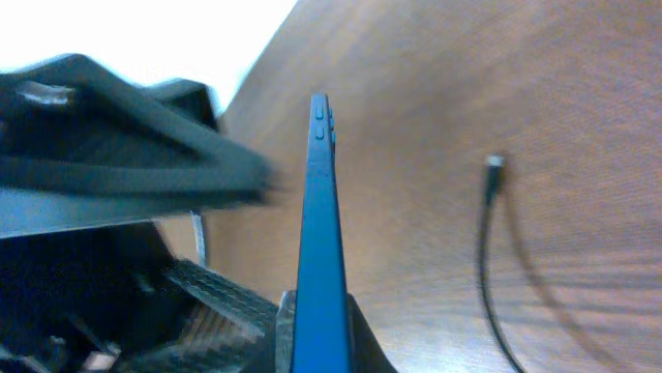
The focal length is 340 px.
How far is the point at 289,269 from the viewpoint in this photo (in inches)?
17.42

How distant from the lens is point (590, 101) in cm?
17.2

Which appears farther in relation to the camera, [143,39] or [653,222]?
[143,39]

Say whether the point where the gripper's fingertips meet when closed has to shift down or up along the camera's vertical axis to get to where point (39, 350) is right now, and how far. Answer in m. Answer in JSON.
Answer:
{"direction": "down", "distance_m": 0.022}

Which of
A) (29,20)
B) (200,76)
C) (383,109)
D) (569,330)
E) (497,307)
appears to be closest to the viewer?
(569,330)

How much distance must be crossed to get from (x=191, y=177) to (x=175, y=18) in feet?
1.649

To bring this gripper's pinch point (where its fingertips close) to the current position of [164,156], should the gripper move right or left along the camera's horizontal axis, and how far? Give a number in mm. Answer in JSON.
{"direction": "left", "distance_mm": 40}

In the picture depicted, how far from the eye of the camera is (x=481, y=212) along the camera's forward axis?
21.9cm

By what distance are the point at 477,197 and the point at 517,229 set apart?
33 mm

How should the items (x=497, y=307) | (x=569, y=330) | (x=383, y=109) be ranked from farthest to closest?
(x=383, y=109), (x=497, y=307), (x=569, y=330)

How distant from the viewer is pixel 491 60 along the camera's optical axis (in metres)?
0.219

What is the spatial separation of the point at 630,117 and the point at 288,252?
37.1cm

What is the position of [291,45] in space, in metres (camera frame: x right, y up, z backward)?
(-0.052, 0.197, -0.472)

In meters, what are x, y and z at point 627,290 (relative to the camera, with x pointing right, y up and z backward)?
(0.141, -0.049, -0.156)

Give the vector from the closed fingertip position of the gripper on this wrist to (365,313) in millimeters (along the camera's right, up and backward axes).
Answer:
(35, -84, -215)

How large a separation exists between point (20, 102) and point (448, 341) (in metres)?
0.258

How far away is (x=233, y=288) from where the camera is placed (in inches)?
5.92

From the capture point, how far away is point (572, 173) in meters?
0.177

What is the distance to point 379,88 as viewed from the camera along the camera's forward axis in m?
0.312

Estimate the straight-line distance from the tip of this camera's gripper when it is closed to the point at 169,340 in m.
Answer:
0.080

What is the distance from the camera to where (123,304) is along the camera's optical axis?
0.469 feet

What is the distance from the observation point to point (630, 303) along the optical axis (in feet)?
0.509

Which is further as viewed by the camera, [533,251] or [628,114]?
[533,251]

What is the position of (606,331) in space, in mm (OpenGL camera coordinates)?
(136, -71, -162)

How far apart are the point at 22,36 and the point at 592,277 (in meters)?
0.710

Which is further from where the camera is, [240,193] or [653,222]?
[653,222]

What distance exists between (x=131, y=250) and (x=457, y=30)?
9.76 inches
